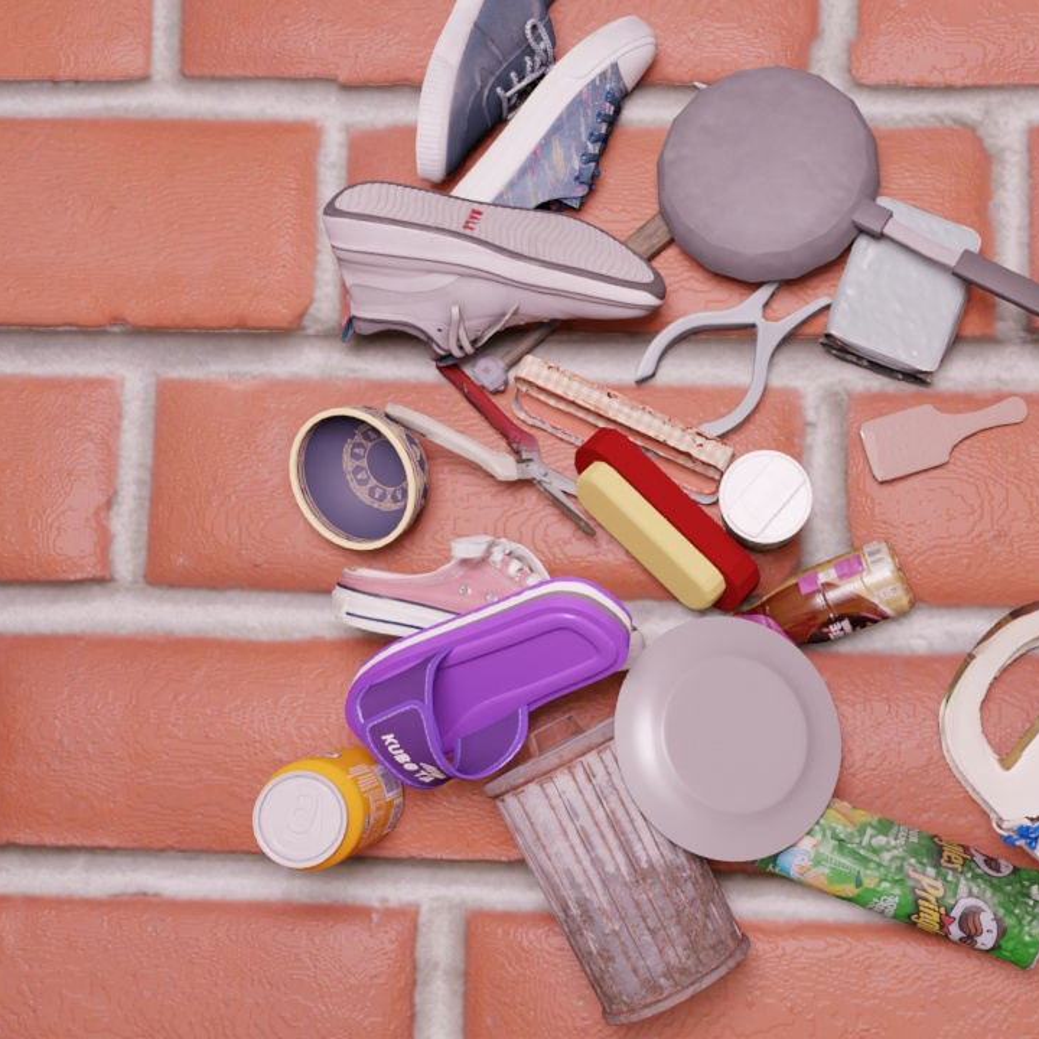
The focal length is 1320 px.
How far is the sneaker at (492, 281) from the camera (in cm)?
102.5
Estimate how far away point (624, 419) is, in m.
1.021
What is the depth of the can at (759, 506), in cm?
100.3
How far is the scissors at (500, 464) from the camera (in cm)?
104.7
